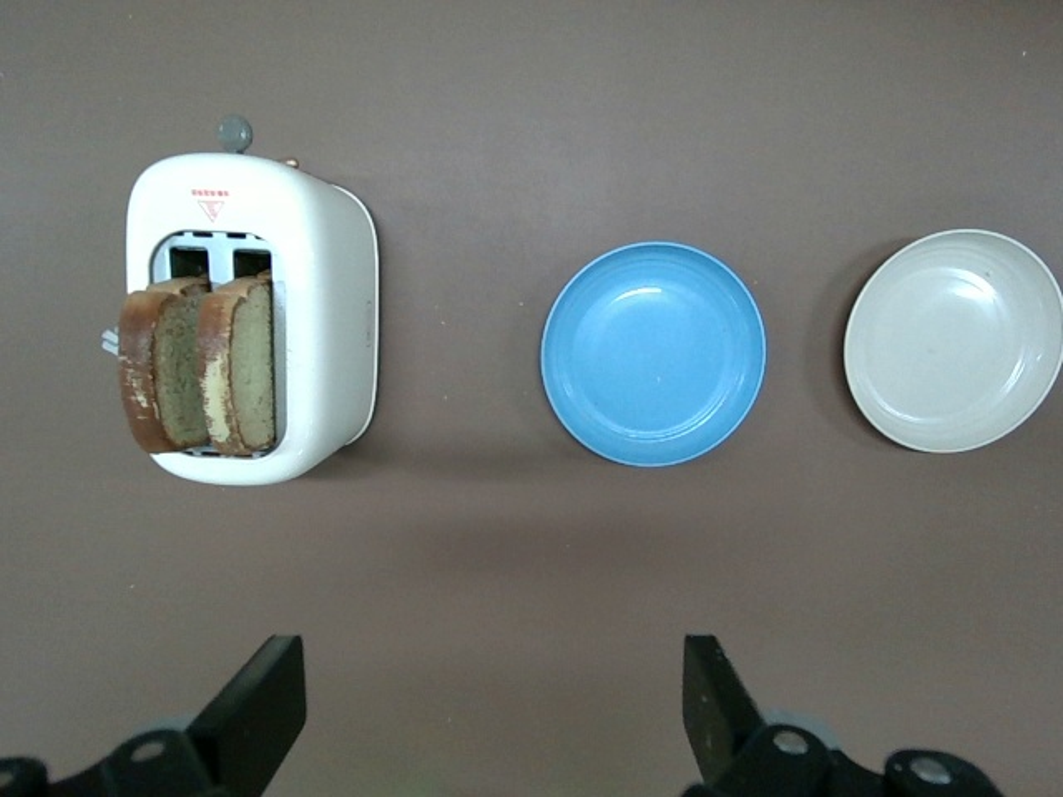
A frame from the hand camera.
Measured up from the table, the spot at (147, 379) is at 22.9 centimeters.
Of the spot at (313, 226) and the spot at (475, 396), the spot at (475, 396) is lower.
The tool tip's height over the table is 43.7 centimeters.
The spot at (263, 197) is 16.1 centimeters above the table.
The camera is 58.9 centimeters above the table.
